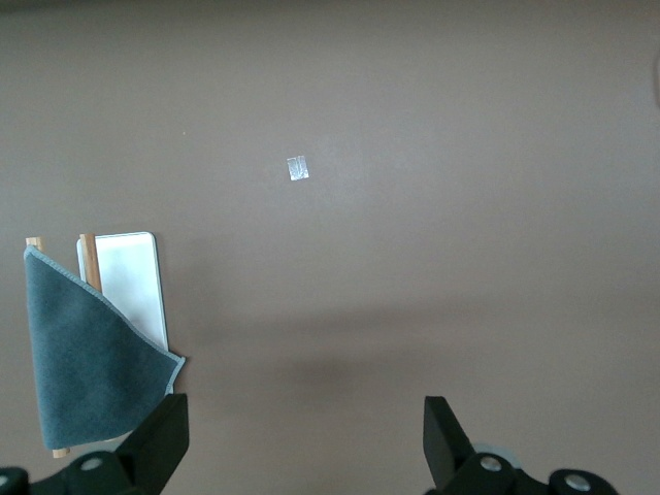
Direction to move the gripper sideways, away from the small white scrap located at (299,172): right.
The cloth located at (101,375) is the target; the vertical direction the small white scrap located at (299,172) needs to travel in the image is down.
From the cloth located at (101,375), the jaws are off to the right as seen in the photo.
